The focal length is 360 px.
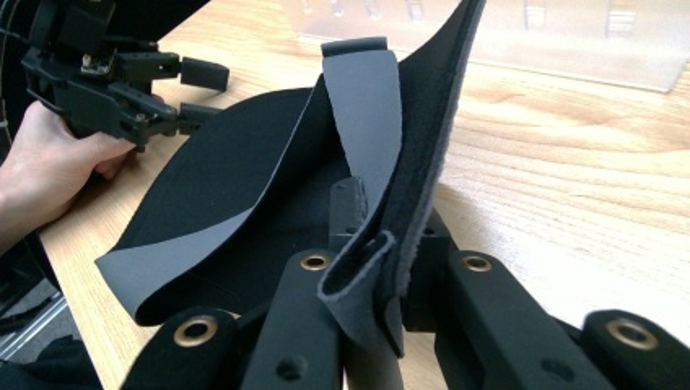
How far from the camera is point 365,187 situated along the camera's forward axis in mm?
106

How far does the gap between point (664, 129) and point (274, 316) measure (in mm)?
203

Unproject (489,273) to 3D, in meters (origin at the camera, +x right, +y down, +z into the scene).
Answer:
(0.030, 0.016, 0.072)

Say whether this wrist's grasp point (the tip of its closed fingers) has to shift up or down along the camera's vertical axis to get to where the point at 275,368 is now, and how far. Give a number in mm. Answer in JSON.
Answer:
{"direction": "down", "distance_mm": 19}

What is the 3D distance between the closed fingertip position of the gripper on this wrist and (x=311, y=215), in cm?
7.2

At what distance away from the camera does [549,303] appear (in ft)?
0.463

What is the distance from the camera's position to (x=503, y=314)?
60 mm

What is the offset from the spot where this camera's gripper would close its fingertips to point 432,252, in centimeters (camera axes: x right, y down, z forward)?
(1.0, 0.6, -3.5)

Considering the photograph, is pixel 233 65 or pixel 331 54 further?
pixel 233 65

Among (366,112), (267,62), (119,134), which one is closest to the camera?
(366,112)

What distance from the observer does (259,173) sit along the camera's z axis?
0.220 m

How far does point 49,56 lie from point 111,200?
115 mm

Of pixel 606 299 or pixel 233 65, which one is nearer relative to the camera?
pixel 606 299

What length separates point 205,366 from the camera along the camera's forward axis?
0.172 feet

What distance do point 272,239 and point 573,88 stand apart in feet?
0.616

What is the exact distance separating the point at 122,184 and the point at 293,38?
208 millimetres

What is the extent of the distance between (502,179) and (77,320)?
0.885 feet

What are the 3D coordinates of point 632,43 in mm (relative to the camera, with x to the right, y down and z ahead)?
(142, -75, 173)

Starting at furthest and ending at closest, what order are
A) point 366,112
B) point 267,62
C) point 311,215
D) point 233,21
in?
1. point 233,21
2. point 267,62
3. point 311,215
4. point 366,112

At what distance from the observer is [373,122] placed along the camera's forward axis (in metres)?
0.129

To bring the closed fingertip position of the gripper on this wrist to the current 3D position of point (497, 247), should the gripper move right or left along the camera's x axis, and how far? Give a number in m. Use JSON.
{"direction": "right", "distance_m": 0.061}

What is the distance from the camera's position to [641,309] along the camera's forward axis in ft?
0.426

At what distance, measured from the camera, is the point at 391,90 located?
136 mm

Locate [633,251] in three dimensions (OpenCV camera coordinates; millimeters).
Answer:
(117, 23, 142)

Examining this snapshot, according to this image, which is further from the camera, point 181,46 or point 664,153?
point 181,46

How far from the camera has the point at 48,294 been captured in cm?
109.5

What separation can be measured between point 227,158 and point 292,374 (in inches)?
7.86
